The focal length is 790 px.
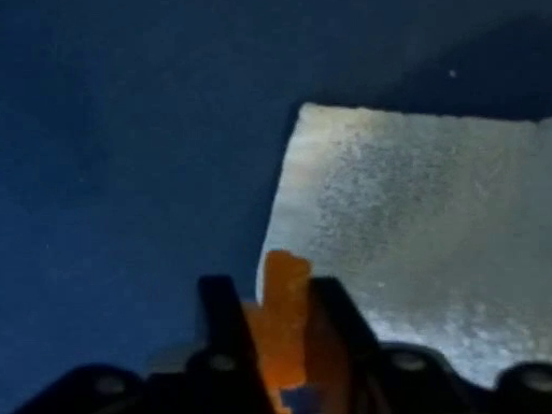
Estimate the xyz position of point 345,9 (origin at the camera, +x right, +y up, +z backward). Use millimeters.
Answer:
(20, 59, -244)

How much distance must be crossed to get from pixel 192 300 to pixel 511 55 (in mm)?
125

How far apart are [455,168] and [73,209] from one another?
121 mm

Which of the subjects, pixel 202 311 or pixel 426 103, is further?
pixel 426 103

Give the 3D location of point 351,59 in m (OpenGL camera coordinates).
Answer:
(0.022, 0.045, -0.249)

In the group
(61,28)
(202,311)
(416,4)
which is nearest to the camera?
(202,311)

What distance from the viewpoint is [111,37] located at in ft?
0.760

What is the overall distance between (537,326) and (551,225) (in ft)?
0.116

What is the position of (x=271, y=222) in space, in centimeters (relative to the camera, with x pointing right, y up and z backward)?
(-0.2, -0.5, -25.7)

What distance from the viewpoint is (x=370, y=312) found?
0.228 meters

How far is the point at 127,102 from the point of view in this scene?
23.8cm

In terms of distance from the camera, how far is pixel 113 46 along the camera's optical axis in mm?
233

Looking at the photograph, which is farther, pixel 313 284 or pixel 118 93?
pixel 118 93

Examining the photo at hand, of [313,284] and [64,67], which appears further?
[64,67]

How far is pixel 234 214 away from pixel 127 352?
0.198ft

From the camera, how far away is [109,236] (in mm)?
250

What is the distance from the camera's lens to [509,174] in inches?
10.15

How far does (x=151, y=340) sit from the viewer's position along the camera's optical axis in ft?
0.867

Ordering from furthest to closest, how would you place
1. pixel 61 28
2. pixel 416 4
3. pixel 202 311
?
pixel 416 4 → pixel 61 28 → pixel 202 311

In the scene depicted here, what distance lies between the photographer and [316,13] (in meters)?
0.242

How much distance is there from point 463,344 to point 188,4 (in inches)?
4.76

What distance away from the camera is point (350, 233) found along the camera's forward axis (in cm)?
26.1

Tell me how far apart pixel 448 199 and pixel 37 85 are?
0.133 meters
